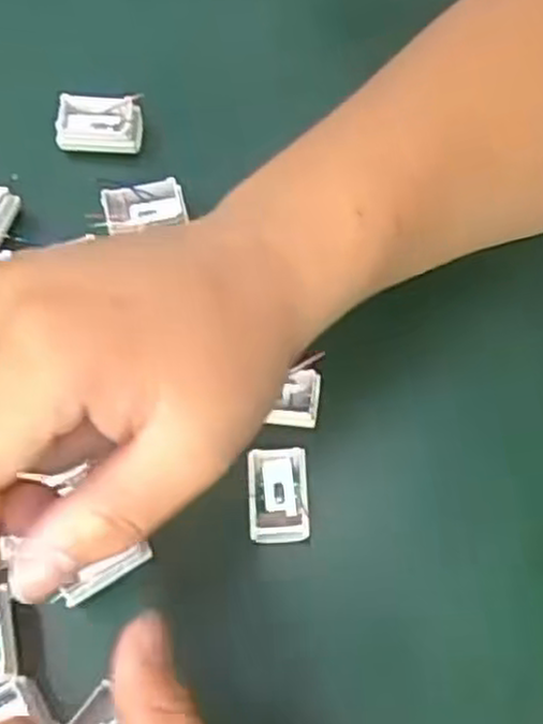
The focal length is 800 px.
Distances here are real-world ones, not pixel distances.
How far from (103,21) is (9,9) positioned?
0.050 m

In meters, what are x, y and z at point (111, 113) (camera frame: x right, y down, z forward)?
(-0.070, -0.110, 0.377)

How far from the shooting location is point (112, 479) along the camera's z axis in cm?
21.2

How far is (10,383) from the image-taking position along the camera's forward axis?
0.650 feet

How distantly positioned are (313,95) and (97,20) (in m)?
0.138

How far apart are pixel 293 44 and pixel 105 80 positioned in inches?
4.60

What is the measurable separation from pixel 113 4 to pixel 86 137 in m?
0.152

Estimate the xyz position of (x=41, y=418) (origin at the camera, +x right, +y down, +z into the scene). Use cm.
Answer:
(-5.6, 1.5, 20.2)

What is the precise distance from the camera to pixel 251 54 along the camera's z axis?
0.507 m

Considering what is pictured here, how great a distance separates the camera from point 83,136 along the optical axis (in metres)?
0.365

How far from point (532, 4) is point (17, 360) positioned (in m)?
0.216

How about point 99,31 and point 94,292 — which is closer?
point 94,292

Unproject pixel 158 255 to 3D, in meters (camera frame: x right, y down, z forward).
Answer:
(-0.031, -0.029, 0.229)

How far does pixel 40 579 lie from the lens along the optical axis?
214mm

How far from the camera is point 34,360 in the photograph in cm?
19.7

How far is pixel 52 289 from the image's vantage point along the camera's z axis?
207 mm

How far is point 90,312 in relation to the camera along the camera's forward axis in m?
0.204

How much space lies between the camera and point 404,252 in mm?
284

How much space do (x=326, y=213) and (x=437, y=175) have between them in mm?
45
